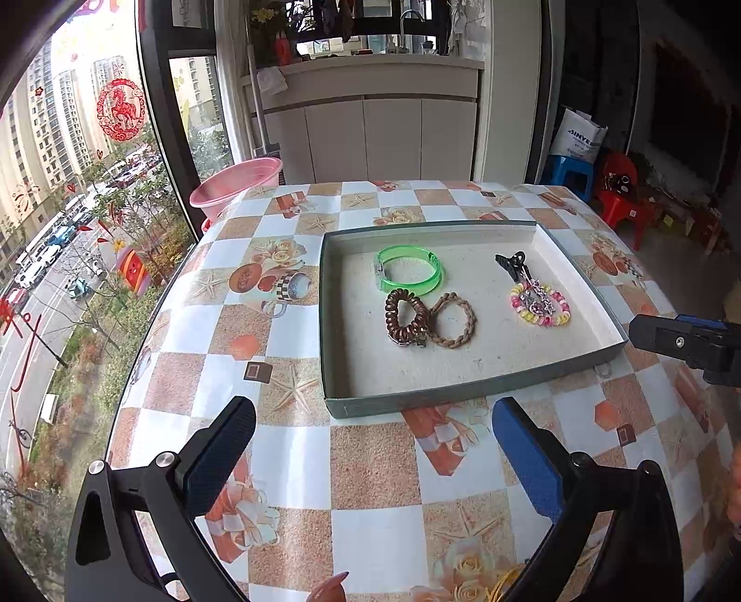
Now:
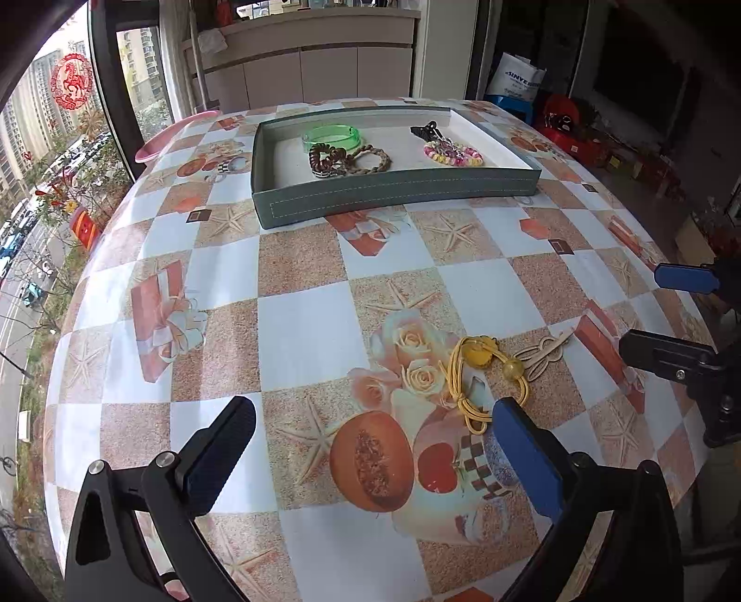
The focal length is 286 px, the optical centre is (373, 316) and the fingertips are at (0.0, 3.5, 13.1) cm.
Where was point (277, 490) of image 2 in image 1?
out of view
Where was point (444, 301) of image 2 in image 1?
[505, 526]
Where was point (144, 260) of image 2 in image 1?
[199, 419]
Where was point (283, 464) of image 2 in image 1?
out of view
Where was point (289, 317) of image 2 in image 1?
[362, 538]
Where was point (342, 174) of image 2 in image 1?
[422, 344]
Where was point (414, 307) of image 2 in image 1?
[478, 534]
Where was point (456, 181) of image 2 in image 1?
[545, 371]
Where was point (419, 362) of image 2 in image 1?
[470, 582]
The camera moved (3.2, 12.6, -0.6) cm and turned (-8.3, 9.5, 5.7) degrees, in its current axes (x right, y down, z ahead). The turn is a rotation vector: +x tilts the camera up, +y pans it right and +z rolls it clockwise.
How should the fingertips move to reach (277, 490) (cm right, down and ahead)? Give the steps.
In image 1: out of view, so can't triangulate
Depth ≈ 11.9 cm
Right of the camera ≈ -4.9 cm
Down from the camera ≈ 8.7 cm
Offset = (right, down, depth) − fingertips = (-4.9, 8.7, 11.9) − (0.0, 3.5, 13.1) = (-4.9, 5.2, -1.2) cm
Would closing now pinch that exact spot? no
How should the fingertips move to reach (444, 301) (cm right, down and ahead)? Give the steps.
In image 1: (505, 526)
Lens distortion: too large to triangulate
Depth ≈ 18.4 cm
Right of the camera = (x − centre x) × depth / focal length = (444 − 373) × 18.4 / 286 = 4.6 cm
Down from the camera = (y − centre y) × depth / focal length = (301 − 316) × 18.4 / 286 = -1.0 cm
Offset = (right, down, depth) − fingertips = (4.6, -1.0, 18.4) − (0.0, 3.5, 13.1) = (4.6, -4.5, 5.3) cm
Would closing now pinch that exact spot? no
